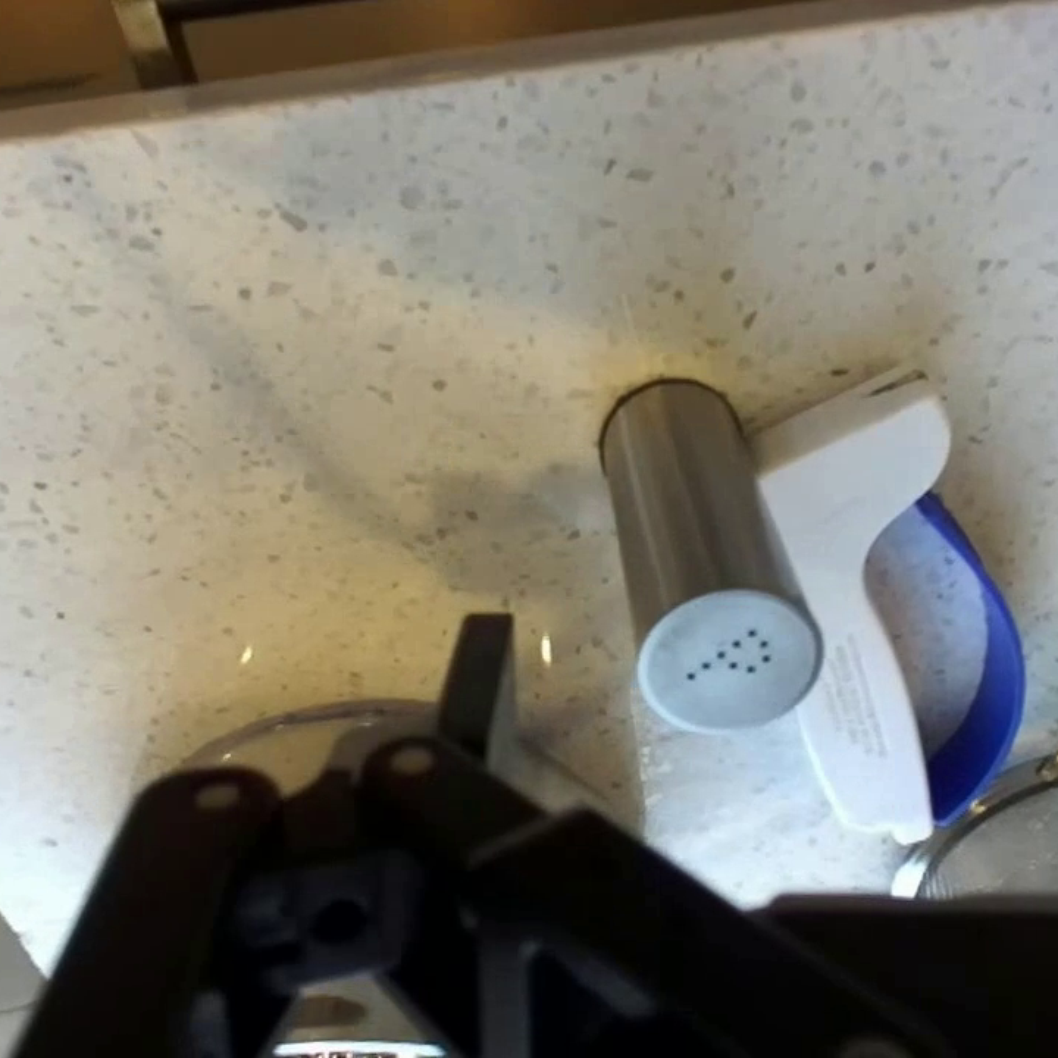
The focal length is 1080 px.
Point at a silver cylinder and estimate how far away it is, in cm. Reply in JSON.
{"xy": [716, 604], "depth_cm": 18.3}
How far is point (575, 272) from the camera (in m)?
0.230
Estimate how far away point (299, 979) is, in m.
0.113
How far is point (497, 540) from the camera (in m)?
0.266
